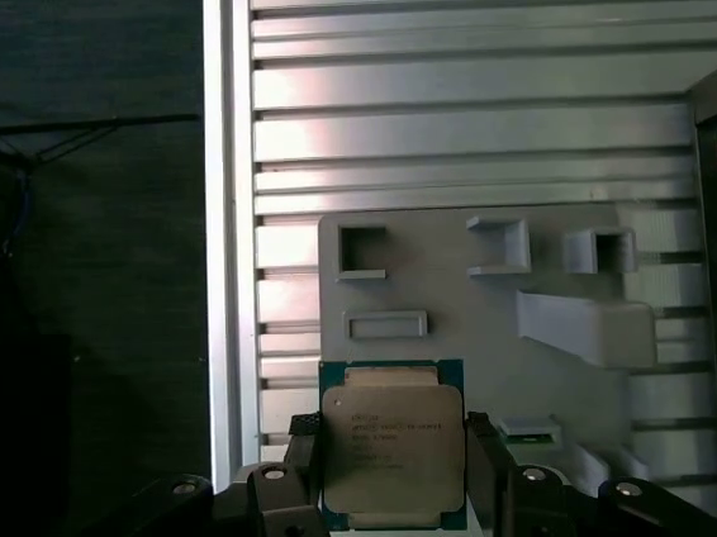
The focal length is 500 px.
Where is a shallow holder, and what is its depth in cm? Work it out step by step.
Location: (611, 334)
Edges: (583, 360), (589, 299)
Apparent size = sqrt((589 - 583)^2 + (360 - 299)^2) = 61 px
True size: about 2.9 cm
Distance = focal length * true size / apparent size = 500 * 2.9 / 61 = 23.8 cm
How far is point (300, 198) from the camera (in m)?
0.38
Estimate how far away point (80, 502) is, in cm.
117.8
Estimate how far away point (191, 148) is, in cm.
123.2
